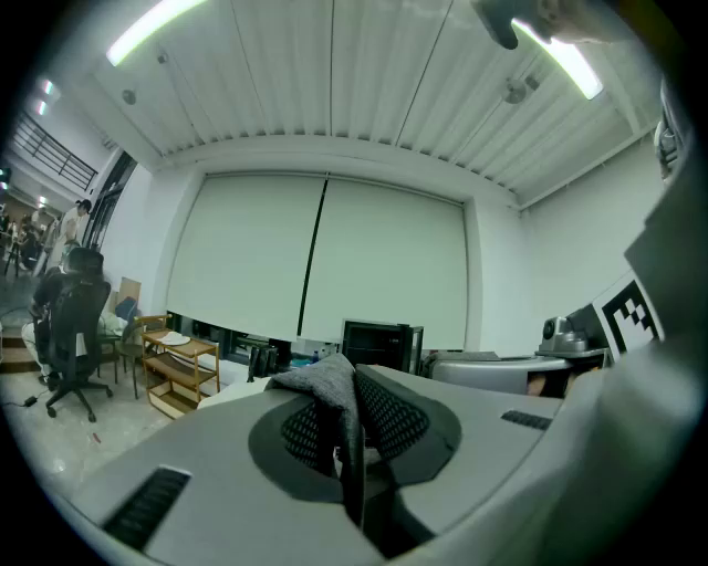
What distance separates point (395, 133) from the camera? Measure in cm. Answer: 135.0 centimeters
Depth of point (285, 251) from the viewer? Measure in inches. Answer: 60.1 inches
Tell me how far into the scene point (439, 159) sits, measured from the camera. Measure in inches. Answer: 62.0 inches
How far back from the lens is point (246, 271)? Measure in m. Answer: 1.461 meters
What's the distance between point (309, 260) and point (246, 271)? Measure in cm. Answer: 64.0 centimeters
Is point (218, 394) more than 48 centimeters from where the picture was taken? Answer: yes
